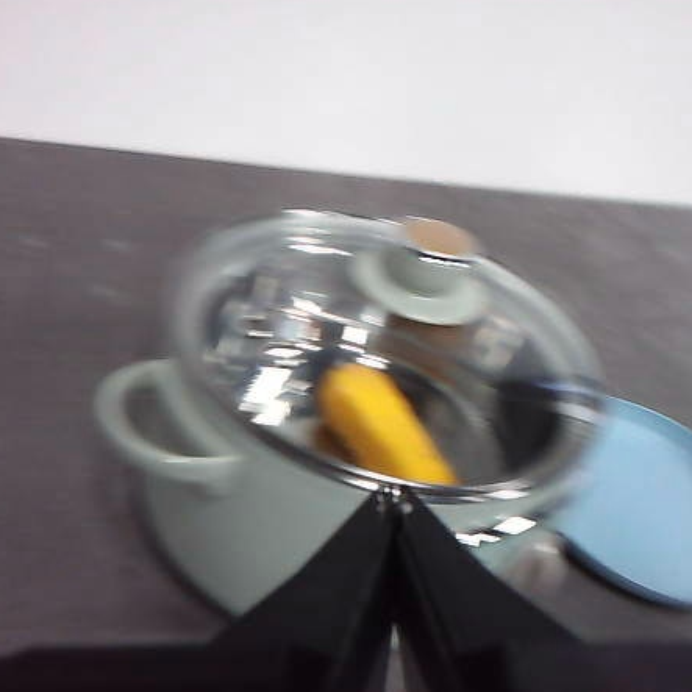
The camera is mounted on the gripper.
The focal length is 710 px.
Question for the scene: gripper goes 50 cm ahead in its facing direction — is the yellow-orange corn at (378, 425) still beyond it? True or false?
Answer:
false
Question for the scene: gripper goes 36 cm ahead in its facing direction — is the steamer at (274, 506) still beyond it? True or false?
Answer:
false
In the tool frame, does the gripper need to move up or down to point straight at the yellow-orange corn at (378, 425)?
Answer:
down
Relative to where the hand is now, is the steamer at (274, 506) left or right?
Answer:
left
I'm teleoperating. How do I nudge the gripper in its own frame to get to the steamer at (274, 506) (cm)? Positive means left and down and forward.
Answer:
+5.1, +9.2, +15.0
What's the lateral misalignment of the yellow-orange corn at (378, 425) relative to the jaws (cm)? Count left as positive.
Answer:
+0.8
